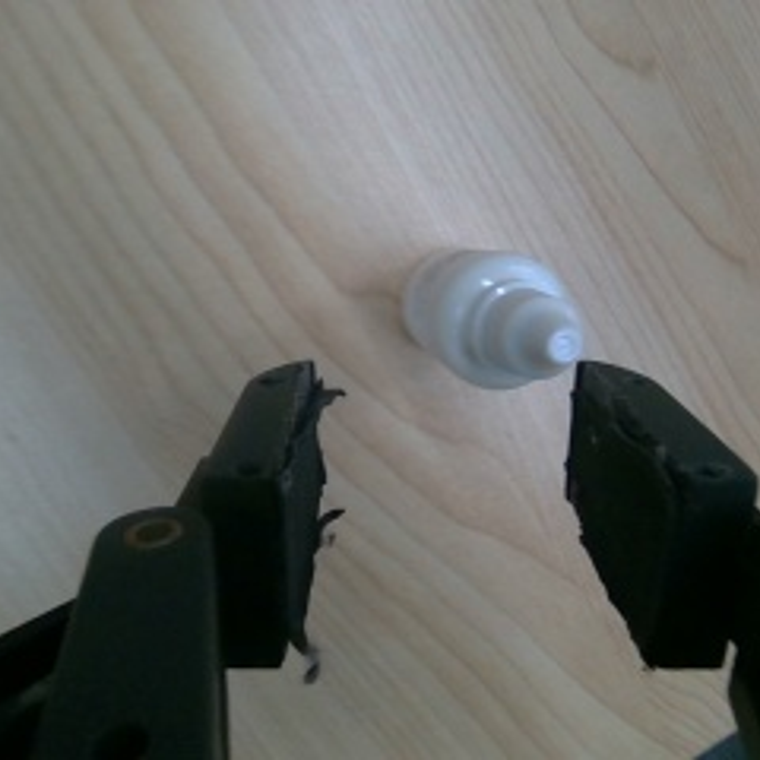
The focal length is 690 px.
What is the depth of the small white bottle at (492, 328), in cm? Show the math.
True size ≈ 2.9 cm
Edges: (492, 251), (492, 387)
Size in pixels = 387 − 251 = 136 px
Distance = focal length × true size ÷ size in pixels = 690 × 2.9 ÷ 136 = 14.7 cm
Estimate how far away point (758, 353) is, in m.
0.214
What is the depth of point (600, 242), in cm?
19.9
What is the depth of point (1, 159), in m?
0.173
